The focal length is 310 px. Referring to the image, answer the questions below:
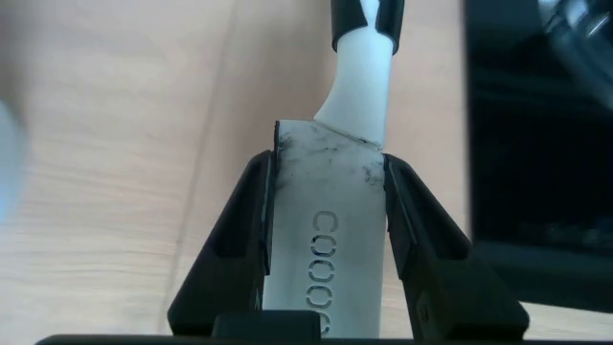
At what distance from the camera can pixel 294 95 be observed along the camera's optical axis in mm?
236

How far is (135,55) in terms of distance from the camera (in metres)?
0.245

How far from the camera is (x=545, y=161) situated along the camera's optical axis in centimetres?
22.5

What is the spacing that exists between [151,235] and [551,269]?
0.261 metres

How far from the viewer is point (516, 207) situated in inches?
8.46

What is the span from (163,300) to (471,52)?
28.8cm

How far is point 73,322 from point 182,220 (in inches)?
3.29

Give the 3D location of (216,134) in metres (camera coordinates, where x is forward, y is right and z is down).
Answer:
(0.225, -0.063, -0.027)

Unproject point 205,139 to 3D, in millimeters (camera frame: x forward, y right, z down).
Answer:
(224, -71, -24)

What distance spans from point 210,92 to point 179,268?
127mm

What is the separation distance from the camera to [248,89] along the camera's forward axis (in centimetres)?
23.7

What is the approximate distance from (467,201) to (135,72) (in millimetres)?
262

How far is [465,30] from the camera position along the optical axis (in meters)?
0.257

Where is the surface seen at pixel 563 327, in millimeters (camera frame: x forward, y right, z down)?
(193, 160, 95)

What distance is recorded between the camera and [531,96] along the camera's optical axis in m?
0.240

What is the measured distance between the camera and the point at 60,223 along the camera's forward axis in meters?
0.203

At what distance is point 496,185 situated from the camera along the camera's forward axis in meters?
0.219

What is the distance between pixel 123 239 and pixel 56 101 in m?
0.121
